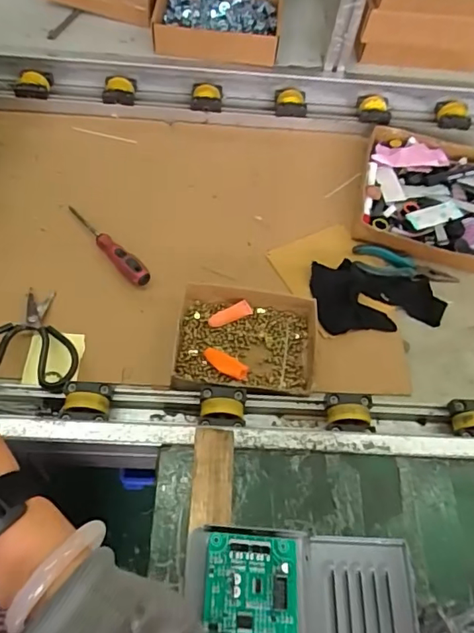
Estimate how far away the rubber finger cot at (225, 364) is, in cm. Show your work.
Edges: (202, 351), (247, 377)
Actual span across the line of sight ≈ 6.3 cm
Apparent span = √((247 - 202)² + (377 - 351)²) = 52 px
Focal length ≈ 500 px
Distance = focal length × actual span / apparent span = 500 × 6.3 / 52 = 60.6 cm
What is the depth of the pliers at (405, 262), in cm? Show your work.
Edges: (356, 244), (452, 282)
Actual span across the line of sight ≈ 15.1 cm
Apparent span = √((452 - 356)² + (282 - 244)²) = 103 px
Distance = focal length × actual span / apparent span = 500 × 15.1 / 103 = 73.3 cm
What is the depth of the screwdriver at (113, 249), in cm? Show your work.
Edges: (68, 206), (147, 284)
Actual span across the line of sight ≈ 15.6 cm
Apparent span = √((147 - 68)² + (284 - 206)²) = 111 px
Distance = focal length × actual span / apparent span = 500 × 15.6 / 111 = 70.3 cm
